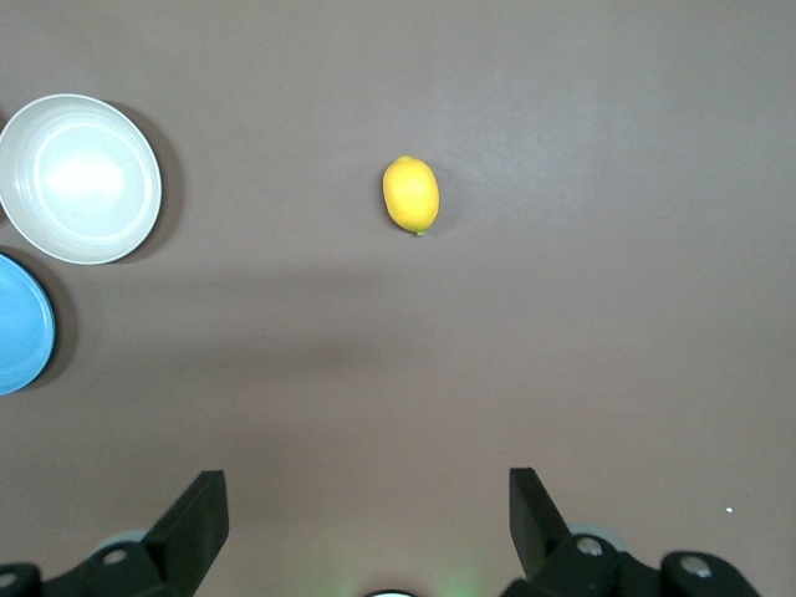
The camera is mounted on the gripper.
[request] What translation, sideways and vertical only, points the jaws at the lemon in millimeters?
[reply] Right by 26 mm; up by 146 mm.
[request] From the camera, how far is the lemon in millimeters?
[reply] 535 mm.
